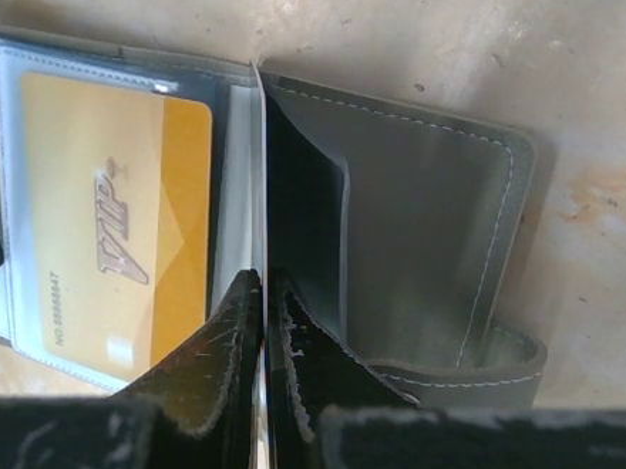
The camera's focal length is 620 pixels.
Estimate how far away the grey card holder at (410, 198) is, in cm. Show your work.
Physical size ≈ 5.4 cm
Edge pixels: (269, 244), (512, 238)
Size in the image = √((512 - 269)² + (244 - 238)²) = 243 px
Depth = focal length · physical size / size in the image = 620 · 5.4 / 243 = 13.8 cm
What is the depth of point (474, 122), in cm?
12.6
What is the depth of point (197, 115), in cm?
13.8
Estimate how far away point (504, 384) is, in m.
0.13
